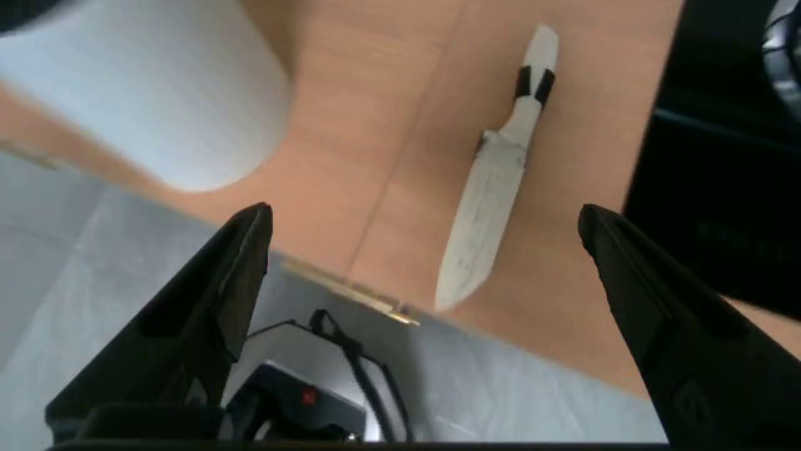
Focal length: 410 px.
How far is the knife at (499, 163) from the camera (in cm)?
40.6
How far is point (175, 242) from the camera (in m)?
1.285
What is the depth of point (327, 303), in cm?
116.2
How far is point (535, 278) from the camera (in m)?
0.358
